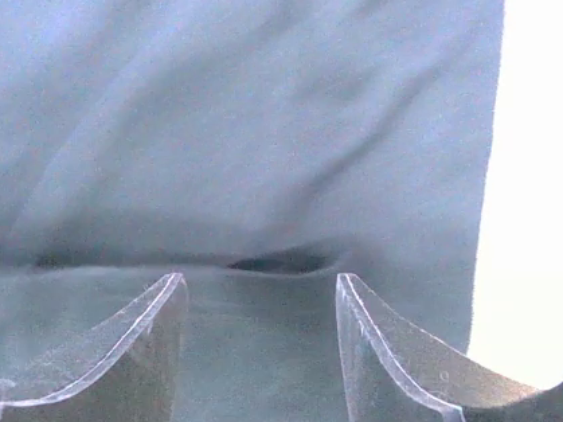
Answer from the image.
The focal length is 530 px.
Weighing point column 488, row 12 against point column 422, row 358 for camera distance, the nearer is point column 422, row 358.
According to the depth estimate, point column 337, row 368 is 20.3cm from the camera.
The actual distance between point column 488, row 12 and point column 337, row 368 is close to 14.1cm.
